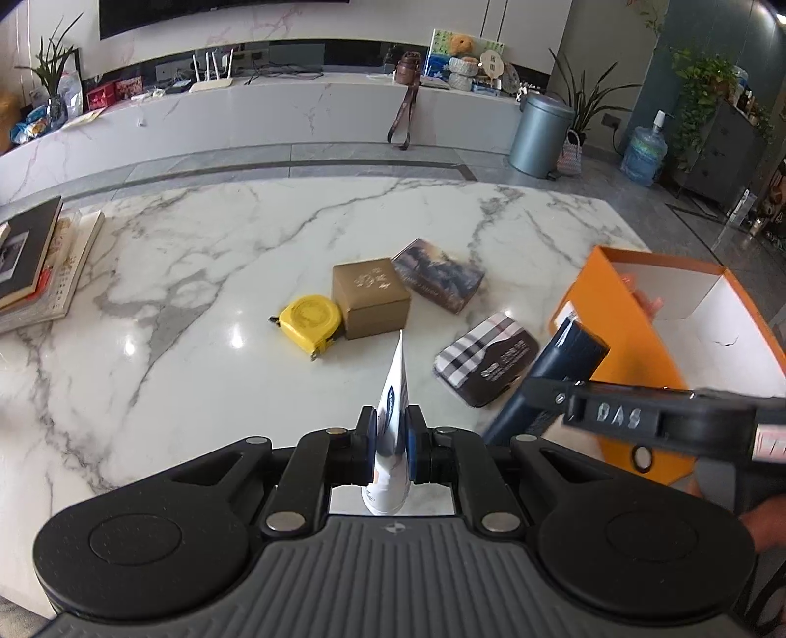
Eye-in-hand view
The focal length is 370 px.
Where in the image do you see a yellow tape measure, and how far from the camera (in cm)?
310,322, 32 centimeters
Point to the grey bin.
538,133
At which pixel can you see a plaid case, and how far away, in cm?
487,358, 32 centimeters
